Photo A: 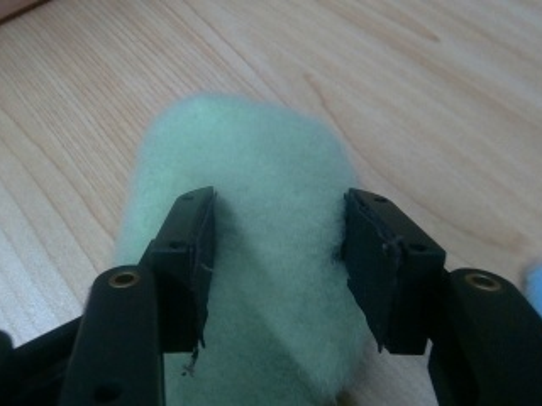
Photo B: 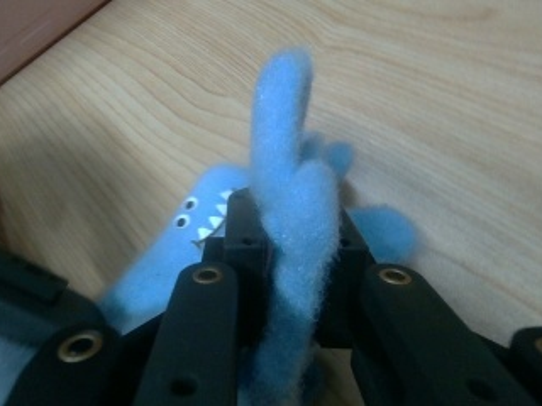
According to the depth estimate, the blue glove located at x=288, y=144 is 85 millimeters from the camera.
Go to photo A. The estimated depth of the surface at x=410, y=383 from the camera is 104 millimeters.
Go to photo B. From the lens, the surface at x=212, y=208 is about 116 millimeters away.
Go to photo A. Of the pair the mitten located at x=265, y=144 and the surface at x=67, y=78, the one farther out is the surface at x=67, y=78.
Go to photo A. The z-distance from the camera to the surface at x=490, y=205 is 130 millimeters.
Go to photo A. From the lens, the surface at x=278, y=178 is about 88 millimeters away.
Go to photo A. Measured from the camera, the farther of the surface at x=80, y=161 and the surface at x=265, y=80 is the surface at x=265, y=80.
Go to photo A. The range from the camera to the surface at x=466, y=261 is 120 millimeters.
